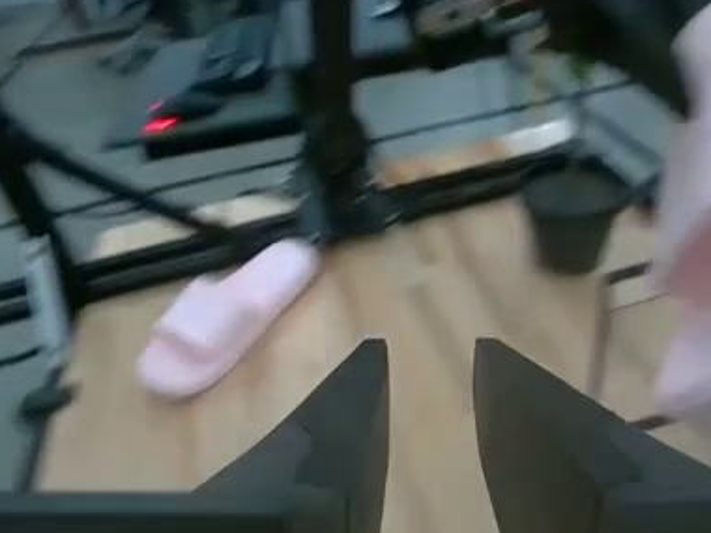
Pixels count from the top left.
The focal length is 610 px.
### Which sits in front relative to the camera, the spot at (670, 193) or the spot at (461, 60)?
the spot at (670, 193)

### Depth reading at the spot at (521, 307)? A rough figure will do.
26 in

### does the camera sit more than 15 in from the spot at (345, 182)
Return a boolean.
true

